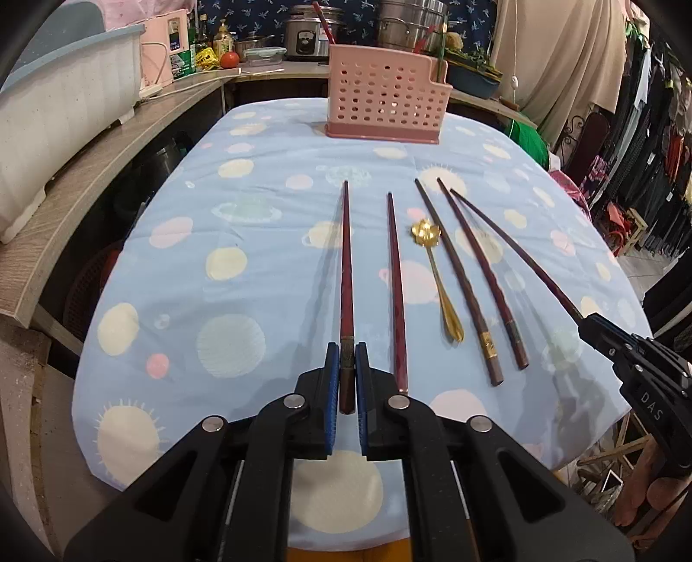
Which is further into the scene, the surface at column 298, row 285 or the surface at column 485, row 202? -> surface at column 485, row 202
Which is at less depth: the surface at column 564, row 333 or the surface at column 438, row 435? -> surface at column 438, row 435
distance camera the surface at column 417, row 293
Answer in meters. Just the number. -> 0.20
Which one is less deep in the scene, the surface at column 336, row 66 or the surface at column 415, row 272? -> surface at column 415, row 272
